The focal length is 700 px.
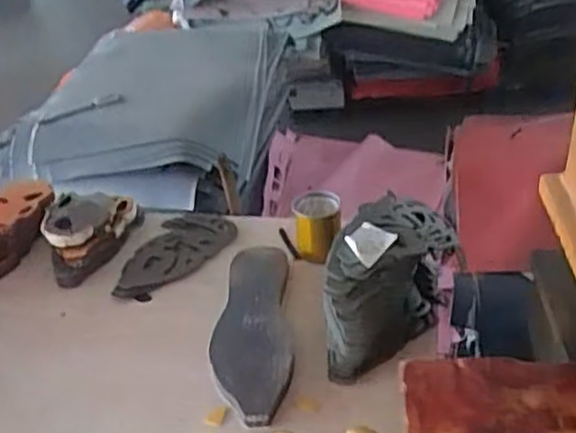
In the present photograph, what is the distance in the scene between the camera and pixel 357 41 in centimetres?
264.5

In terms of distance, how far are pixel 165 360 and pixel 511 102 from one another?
221.3 cm

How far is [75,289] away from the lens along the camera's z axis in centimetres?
110.2

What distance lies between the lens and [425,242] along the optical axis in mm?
878

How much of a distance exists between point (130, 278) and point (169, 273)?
0.223 feet

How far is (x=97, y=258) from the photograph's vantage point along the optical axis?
1160mm

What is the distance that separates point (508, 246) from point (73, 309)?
1107mm

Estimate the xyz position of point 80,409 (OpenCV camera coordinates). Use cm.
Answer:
(-26.6, 24.8, 91.1)

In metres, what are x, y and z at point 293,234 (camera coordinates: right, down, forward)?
(0.009, 0.031, 1.196)

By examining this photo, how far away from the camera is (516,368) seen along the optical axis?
70.2 centimetres

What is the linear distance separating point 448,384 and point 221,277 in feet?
1.52

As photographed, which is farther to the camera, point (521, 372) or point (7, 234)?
point (7, 234)

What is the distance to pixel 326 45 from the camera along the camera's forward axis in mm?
2760

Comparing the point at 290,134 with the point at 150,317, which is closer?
the point at 150,317

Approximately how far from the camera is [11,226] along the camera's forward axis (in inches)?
46.96

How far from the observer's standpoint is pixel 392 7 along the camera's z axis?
2660mm

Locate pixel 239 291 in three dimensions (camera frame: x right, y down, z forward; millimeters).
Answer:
(-70, 108, 1016)

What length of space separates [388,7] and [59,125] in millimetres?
1319

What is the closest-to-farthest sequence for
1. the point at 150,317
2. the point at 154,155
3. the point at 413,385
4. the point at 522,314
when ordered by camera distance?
the point at 413,385
the point at 150,317
the point at 522,314
the point at 154,155

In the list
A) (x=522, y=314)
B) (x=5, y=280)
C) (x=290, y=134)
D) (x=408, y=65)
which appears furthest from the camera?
(x=408, y=65)

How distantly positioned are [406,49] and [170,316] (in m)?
1.92

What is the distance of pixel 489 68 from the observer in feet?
8.76

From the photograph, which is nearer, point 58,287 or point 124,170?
point 58,287
